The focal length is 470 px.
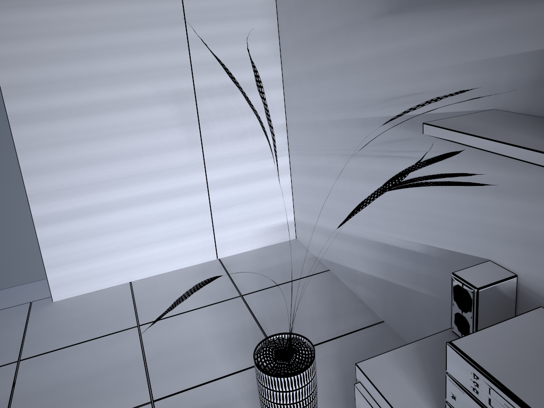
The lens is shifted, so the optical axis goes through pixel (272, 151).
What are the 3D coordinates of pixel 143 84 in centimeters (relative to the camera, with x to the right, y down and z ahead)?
(-78, -41, 284)

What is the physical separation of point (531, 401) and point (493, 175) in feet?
2.46

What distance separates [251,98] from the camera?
10.2 ft

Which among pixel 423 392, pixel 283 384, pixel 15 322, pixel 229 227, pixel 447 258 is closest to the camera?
pixel 423 392

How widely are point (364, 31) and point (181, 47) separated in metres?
1.23

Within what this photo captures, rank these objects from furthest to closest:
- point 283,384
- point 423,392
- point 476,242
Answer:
point 476,242 > point 283,384 > point 423,392

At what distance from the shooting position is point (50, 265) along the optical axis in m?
2.88

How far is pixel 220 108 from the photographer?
3.05 meters

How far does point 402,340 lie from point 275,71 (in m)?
1.79

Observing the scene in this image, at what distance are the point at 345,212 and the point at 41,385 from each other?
1.74m

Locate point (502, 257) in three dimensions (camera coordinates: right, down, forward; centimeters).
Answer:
(79, 36, 160)

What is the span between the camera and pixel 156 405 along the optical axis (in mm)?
2040

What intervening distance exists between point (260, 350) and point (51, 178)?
1754 millimetres

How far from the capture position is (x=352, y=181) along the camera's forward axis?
250 cm

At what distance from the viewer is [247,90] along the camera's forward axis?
309cm

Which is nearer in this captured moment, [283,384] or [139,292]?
[283,384]

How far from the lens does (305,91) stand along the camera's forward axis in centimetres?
286

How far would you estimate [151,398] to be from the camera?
2.08m

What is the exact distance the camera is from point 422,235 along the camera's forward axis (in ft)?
6.56

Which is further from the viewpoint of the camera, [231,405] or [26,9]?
[26,9]

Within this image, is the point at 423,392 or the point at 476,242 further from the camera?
the point at 476,242

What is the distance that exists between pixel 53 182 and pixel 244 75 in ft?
4.39

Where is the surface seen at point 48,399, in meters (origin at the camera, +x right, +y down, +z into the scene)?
(-1.02, 1.13, 2.13)
